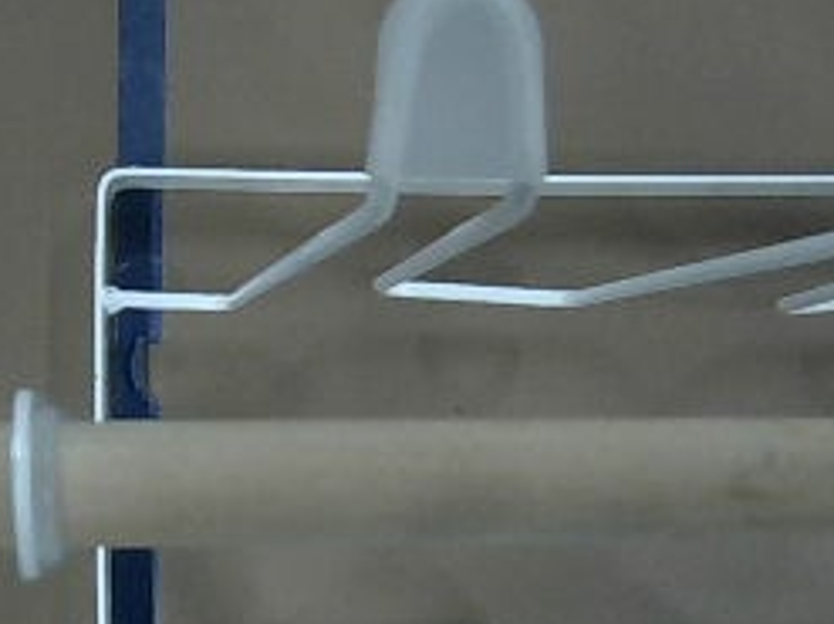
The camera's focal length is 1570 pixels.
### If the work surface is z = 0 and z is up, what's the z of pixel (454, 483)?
Approximately 175 mm

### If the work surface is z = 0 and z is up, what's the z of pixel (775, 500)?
Approximately 174 mm

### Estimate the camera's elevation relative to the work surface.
Approximately 337 mm

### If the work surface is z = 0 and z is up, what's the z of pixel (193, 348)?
Approximately 0 mm

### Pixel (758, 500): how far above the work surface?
Approximately 174 mm

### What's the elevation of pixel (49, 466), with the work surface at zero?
Approximately 176 mm

